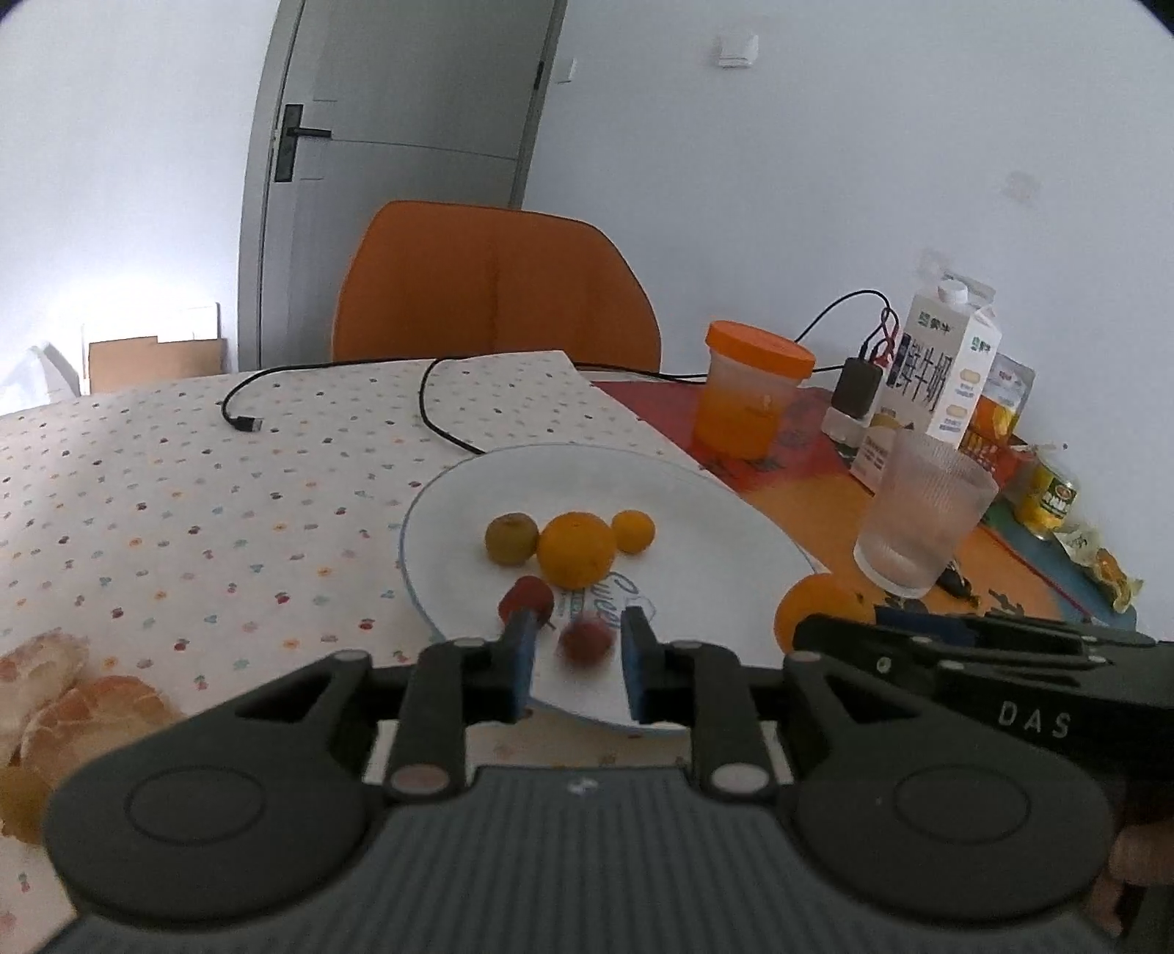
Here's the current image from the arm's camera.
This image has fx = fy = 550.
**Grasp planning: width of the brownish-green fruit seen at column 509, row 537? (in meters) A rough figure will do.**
Roughly 0.03 meters.

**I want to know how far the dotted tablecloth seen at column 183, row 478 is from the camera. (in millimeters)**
Roughly 278 millimeters.

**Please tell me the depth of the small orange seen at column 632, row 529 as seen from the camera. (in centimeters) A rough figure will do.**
Roughly 30 centimeters.

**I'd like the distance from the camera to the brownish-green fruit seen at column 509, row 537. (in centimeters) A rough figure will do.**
Roughly 27 centimeters.

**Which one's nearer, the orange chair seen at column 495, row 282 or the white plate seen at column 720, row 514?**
The white plate.

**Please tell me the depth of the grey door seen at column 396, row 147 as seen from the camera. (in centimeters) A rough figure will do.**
Roughly 131 centimeters.

